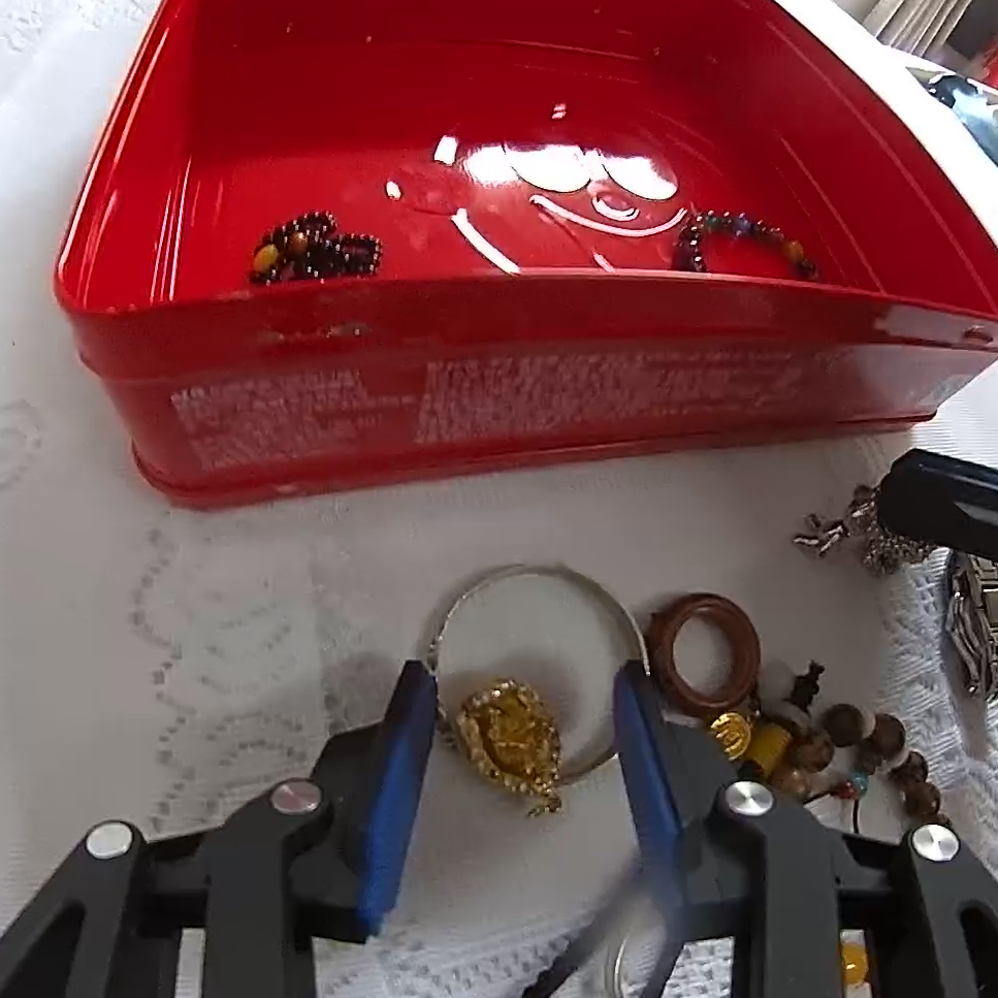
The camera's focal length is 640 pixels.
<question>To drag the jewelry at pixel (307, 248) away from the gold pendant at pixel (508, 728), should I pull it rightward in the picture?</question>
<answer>No.</answer>
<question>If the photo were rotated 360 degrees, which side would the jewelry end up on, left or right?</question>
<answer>Left.</answer>
